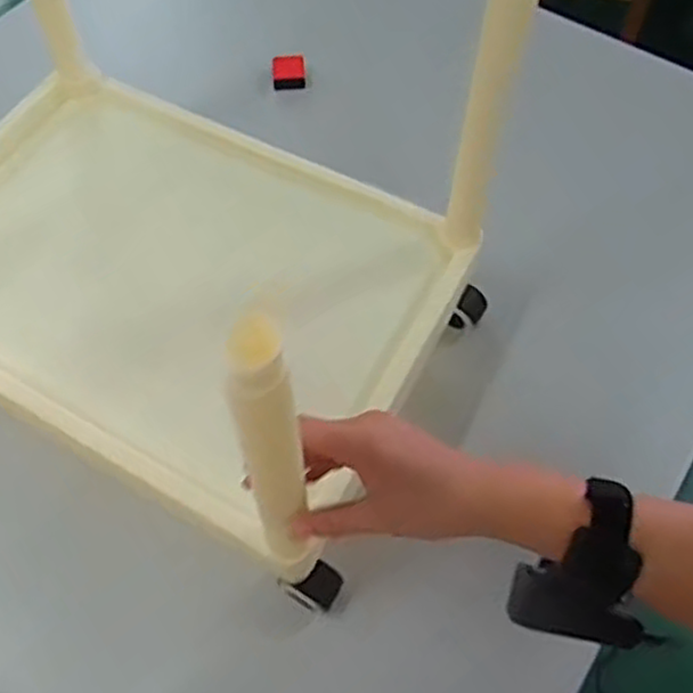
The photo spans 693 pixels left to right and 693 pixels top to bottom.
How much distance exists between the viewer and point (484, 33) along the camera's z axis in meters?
0.492

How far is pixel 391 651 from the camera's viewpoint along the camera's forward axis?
658 millimetres

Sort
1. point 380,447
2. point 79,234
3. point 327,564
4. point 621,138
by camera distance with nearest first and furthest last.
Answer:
point 380,447 < point 327,564 < point 79,234 < point 621,138

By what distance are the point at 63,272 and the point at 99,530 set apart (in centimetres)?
22.9

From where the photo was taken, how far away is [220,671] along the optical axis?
670 millimetres

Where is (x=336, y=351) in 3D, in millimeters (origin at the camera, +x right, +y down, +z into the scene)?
(-10, 2, 776)

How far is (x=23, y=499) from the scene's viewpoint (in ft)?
2.337

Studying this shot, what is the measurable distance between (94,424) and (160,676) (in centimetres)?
22.3

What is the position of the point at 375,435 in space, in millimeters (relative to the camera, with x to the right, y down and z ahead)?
(16, 49, 451)

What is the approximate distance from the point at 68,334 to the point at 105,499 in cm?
15.7

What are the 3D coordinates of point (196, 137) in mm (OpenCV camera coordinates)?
(-148, -207, 749)

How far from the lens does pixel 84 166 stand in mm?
749

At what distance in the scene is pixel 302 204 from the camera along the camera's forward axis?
29.09 inches

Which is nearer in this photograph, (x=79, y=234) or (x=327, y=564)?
(x=327, y=564)

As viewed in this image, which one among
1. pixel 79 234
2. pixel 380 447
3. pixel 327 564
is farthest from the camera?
pixel 79 234

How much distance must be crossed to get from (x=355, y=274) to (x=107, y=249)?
234 mm

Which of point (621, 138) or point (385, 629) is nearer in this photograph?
point (385, 629)

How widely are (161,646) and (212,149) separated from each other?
1.455 ft

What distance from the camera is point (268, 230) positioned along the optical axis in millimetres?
744

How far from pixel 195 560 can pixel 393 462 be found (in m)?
0.310

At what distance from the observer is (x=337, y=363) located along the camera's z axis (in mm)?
775

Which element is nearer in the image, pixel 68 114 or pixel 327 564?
pixel 327 564

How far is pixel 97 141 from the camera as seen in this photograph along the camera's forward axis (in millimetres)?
760
